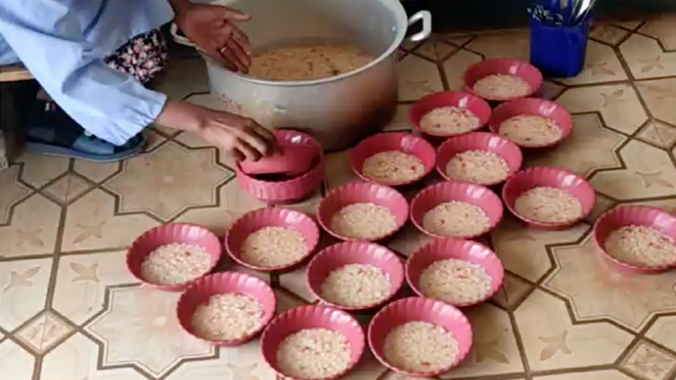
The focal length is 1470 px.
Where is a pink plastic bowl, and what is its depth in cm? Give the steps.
Pixel: (455, 253)
Endpoints: (408, 260), (502, 264)
Size in the image = √((502 - 408)² + (264 - 260)²) = 94 px
Actual size ≈ 15.0 cm
Depth = focal length · actual size / size in the image = 1470 · 15.0 / 94 = 234.6 cm
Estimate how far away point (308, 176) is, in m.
2.472
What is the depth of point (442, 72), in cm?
280.4
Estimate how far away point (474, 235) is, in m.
2.379
